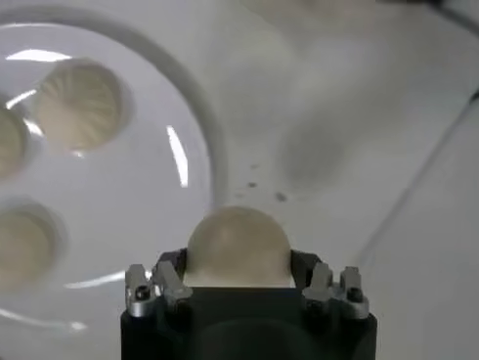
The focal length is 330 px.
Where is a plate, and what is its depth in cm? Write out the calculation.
Position in the image: (122, 195)
Edge pixels: (59, 25), (59, 331)
Size in pixels = 331 − 25 = 306 px
Physical size ≈ 33.0 cm
Depth = focal length × physical size / size in pixels = 330 × 33.0 / 306 = 35.6 cm
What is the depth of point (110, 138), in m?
0.34
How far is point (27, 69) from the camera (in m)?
0.31
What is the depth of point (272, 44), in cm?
36.7
